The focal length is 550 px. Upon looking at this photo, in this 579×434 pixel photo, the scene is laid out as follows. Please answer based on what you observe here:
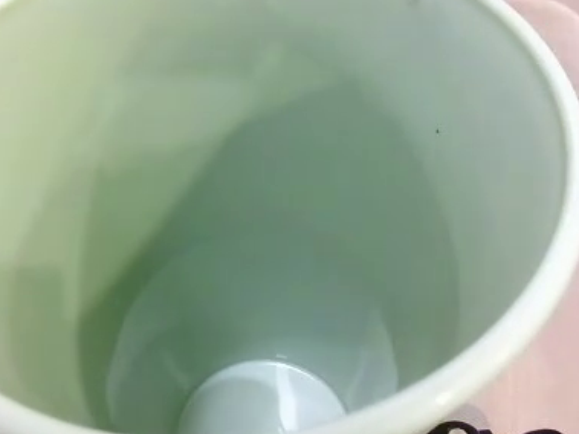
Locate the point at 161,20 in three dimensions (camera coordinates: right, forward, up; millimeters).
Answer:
(-28, 113, 43)

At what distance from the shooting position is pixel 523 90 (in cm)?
8.4

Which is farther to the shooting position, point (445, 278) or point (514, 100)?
point (445, 278)

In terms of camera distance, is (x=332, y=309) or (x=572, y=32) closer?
(x=332, y=309)

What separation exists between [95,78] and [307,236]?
69 mm

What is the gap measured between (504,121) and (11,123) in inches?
3.67

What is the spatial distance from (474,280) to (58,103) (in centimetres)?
9.2

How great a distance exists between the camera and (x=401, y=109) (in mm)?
114

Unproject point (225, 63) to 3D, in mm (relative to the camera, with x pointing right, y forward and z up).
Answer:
(-14, 122, 35)

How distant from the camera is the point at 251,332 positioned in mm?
171

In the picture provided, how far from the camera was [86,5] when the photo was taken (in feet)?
0.343

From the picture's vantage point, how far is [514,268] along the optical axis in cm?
8.3

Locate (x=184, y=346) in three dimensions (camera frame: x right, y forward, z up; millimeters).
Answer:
(-32, 164, -40)

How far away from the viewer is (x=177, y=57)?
0.391 ft

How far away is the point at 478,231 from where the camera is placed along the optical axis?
101 mm

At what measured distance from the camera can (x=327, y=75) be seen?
120mm

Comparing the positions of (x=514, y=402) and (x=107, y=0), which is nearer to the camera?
(x=107, y=0)

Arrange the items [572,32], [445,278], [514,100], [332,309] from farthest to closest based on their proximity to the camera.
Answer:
[572,32]
[332,309]
[445,278]
[514,100]

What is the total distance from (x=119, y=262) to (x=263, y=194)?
4.1 centimetres

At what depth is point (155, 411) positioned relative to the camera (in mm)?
157

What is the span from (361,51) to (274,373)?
0.353 feet

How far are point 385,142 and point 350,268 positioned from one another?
41 millimetres

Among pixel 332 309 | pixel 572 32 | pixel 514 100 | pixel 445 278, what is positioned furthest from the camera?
pixel 572 32
